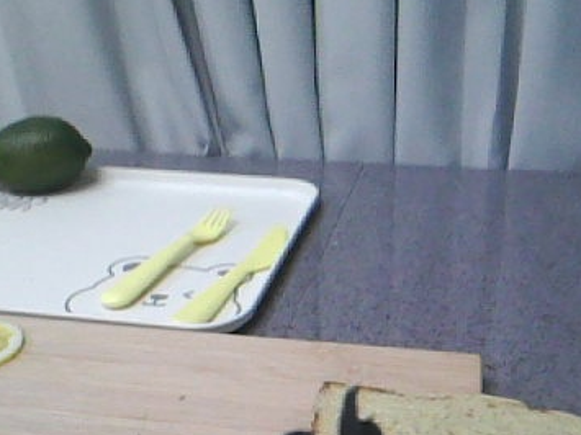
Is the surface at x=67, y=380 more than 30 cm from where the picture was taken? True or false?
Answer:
true
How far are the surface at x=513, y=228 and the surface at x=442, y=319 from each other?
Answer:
16.6 cm
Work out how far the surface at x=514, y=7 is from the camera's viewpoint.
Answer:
71.1 cm
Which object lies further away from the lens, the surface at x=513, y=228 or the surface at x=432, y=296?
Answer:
the surface at x=513, y=228
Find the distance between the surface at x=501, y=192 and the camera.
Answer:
71.6 cm
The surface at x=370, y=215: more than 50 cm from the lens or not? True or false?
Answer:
true
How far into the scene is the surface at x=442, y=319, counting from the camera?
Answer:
50.3 cm
